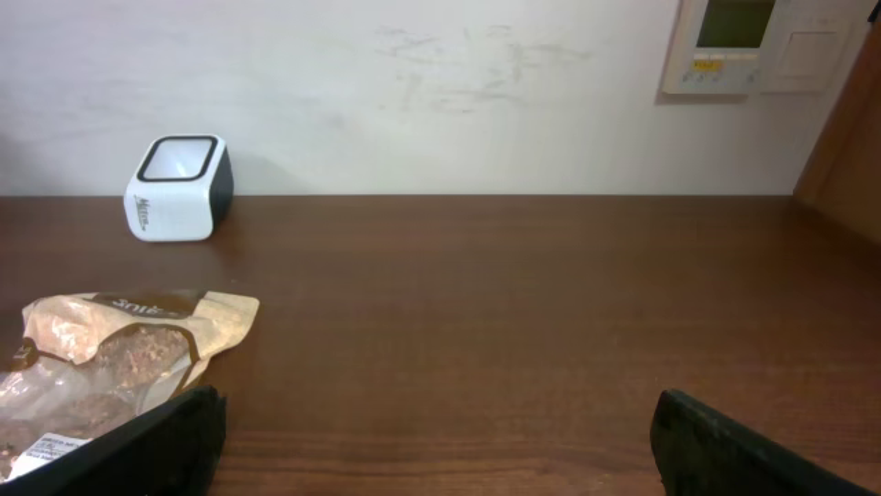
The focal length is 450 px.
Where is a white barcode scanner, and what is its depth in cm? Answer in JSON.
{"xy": [179, 192], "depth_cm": 48.0}
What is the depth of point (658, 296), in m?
0.433
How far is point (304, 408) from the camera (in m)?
0.305
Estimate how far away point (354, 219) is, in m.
0.565
